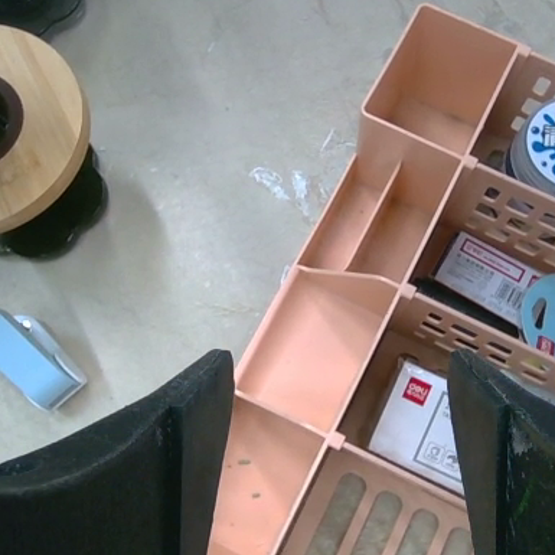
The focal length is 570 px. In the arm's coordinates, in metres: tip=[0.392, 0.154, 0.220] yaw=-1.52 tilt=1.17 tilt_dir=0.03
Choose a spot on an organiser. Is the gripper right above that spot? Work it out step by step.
Organiser: at (336, 545)
Going straight down, the gripper lands at: (327, 414)
Offset right in the picture ≈ 0.006 m
Offset up in the picture ≈ -0.073 m
Picture right, in the arm's axes = (cos(yaw), sin(yaw)) = (cos(-1.52), sin(-1.52)) = (0.051, -0.999)
Picture up, in the arm's axes = (-sin(yaw), cos(yaw)) = (0.999, 0.051)
Move = offset right × picture right + offset up × picture up = 0.006 × (0.051, -0.999) + (-0.073) × (0.999, 0.051) = (-0.073, -0.010) m
New position = tip + move = (0.392, 0.154) + (-0.073, -0.010) = (0.319, 0.144) m
Distance to move = √((-0.073)² + (-0.010)²) = 0.074 m
Lined up (within 0.02 m)? 0.074 ≥ 0.02, so no
